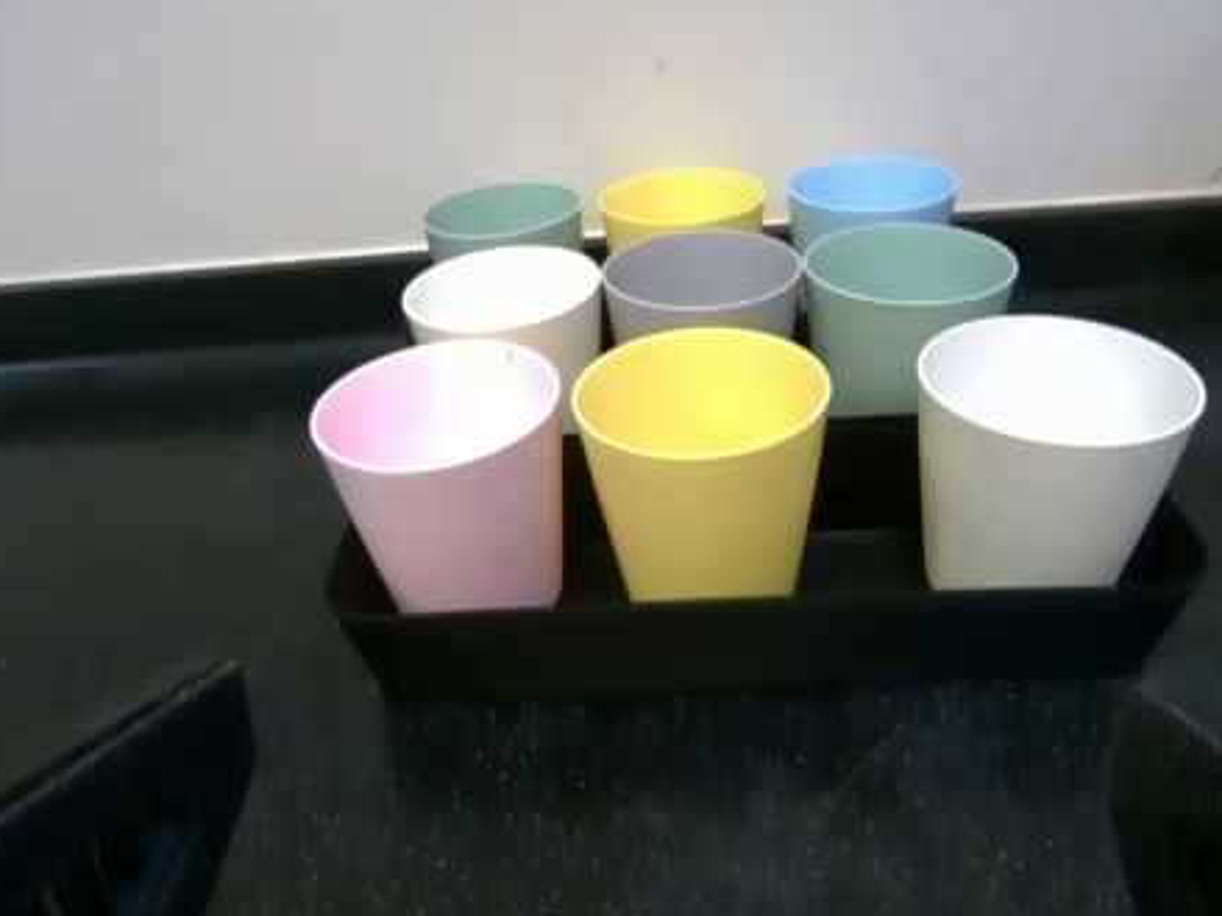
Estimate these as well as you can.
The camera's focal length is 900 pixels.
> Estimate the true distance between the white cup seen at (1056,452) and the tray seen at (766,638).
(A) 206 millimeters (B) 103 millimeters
(B)
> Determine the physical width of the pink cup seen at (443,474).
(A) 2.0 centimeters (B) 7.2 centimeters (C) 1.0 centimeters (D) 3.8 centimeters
(B)
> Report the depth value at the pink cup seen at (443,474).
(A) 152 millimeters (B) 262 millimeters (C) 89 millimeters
(B)
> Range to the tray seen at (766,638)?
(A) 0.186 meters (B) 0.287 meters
(B)
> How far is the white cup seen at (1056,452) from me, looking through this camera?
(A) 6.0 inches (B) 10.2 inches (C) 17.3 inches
(B)
